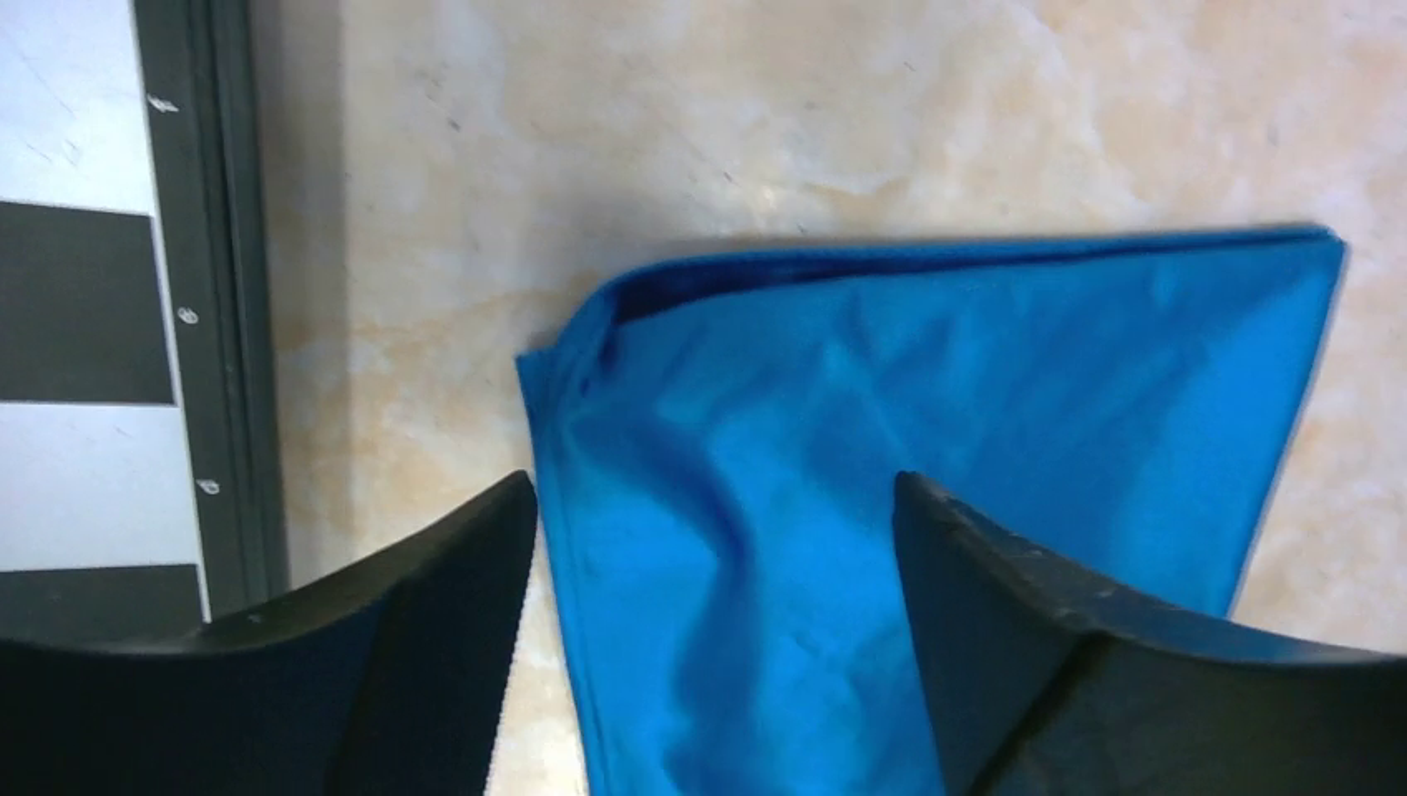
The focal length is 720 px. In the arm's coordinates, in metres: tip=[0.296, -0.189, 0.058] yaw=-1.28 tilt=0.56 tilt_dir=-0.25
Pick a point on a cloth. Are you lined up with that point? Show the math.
Cloth: at (1072, 373)
Spot straight below the gripper: (673, 426)
Offset right in the image ≈ 0.126 m
Offset up in the image ≈ -0.001 m
Image right, in the arm's axes = (cos(yaw), sin(yaw)) = (cos(-1.28), sin(-1.28)) = (0.287, -0.958)
Image up, in the arm's axes = (-sin(yaw), cos(yaw)) = (0.958, 0.287)
Move = offset right × image right + offset up × image up = 0.126 × (0.287, -0.958) + (-0.001) × (0.958, 0.287) = (0.035, -0.121) m
Target = tip + move = (0.296, -0.189) + (0.035, -0.121) = (0.331, -0.310) m
Distance to move = √(0.035² + (-0.121)²) = 0.126 m
Lined up (within 0.02 m)? 0.126 ≥ 0.02, so no
